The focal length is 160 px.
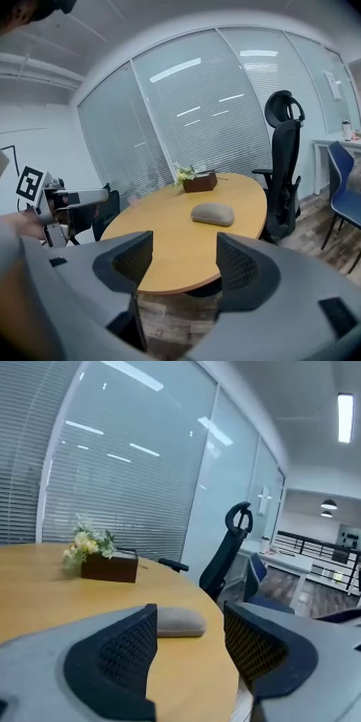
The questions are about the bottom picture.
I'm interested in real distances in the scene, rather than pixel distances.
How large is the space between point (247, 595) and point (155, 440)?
4.185 feet

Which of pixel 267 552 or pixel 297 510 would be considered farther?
pixel 297 510

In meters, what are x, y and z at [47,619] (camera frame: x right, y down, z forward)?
(-0.315, 0.193, 0.299)

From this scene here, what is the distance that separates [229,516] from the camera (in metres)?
0.68

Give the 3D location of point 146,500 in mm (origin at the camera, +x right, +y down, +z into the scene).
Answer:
(-241, -290, 1073)

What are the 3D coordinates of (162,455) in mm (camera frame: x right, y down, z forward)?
(-129, -619, 1046)

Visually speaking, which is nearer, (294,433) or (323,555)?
(294,433)

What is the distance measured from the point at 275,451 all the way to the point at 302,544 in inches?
90.85

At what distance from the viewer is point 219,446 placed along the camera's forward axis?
4.582 feet

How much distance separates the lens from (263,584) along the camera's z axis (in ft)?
8.56

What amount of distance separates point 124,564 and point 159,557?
750 mm

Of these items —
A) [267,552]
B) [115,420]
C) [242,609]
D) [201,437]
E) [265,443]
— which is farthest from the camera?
[265,443]

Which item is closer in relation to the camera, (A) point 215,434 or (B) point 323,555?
(A) point 215,434

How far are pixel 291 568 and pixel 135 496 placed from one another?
1519 mm

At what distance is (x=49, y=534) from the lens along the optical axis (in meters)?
0.73

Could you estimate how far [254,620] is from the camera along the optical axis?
7.2 cm

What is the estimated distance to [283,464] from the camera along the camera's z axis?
9.180 feet

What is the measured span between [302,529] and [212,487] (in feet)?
11.75

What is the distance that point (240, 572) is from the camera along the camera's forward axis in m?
2.53

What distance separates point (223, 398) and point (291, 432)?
7.033 ft

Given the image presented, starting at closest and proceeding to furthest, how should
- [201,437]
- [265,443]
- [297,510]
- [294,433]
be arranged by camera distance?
1. [201,437]
2. [265,443]
3. [294,433]
4. [297,510]

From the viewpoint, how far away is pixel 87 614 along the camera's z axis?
0.37 metres

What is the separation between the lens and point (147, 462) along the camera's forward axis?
0.98m
